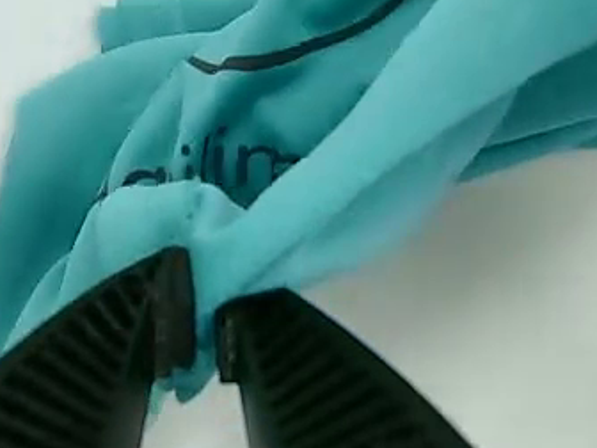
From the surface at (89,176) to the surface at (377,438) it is 5.5 inches.
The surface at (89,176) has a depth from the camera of 8.4 inches.
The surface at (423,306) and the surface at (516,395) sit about 1.3 inches from each other.
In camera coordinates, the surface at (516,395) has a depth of 8.9 inches.
